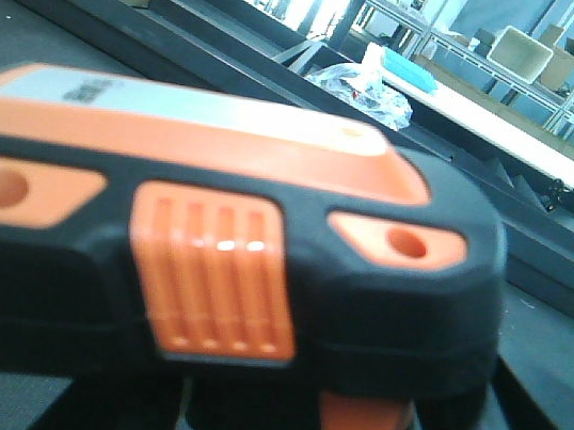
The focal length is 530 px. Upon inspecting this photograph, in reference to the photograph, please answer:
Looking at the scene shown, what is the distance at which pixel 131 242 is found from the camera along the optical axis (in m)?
0.064

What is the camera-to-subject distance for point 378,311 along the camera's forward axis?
6.5 cm

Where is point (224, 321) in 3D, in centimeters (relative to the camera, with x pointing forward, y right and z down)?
(6.9, -0.8, 1.4)

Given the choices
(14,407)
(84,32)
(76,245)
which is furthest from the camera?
(84,32)

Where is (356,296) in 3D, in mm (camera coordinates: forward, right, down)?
(64, 8, 10)

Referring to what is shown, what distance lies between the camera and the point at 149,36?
0.748 metres

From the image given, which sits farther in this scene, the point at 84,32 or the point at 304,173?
the point at 84,32

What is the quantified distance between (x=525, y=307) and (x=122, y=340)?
781 millimetres

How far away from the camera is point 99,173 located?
71 mm

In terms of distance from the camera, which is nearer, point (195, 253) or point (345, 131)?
point (195, 253)

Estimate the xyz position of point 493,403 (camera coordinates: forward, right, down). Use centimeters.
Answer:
(9.1, 3.5, 3.2)

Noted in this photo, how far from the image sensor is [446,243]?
0.071 m

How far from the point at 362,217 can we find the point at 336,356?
0.063 ft

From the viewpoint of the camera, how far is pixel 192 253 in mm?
65

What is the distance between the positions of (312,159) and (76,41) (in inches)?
30.79

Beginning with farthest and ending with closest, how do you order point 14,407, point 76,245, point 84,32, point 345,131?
point 84,32, point 14,407, point 345,131, point 76,245

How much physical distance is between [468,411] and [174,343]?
52 millimetres

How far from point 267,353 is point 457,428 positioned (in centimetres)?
3.8

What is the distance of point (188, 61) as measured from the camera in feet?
2.468

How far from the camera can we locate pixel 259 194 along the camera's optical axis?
73 mm

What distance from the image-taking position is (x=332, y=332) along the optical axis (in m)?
0.067

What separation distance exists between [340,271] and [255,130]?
0.100ft

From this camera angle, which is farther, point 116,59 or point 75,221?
point 116,59
